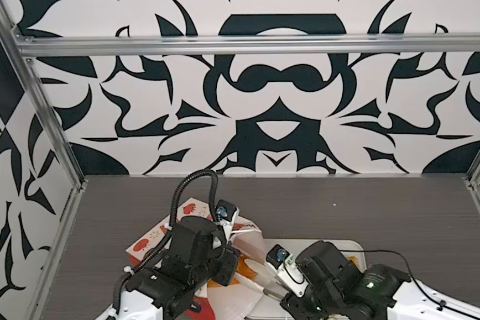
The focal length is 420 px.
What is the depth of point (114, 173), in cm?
127.4
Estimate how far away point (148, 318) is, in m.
0.550
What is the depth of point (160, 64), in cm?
100.8
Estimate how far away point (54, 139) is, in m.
1.133
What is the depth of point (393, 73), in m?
1.031
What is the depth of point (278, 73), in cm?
102.3
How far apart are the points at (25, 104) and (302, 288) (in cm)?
83.2
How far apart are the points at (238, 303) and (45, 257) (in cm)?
55.7
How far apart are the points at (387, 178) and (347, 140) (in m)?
0.187
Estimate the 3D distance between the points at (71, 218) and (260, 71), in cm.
66.2
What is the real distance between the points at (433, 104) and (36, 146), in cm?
102.9
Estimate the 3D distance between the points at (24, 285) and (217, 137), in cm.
61.5
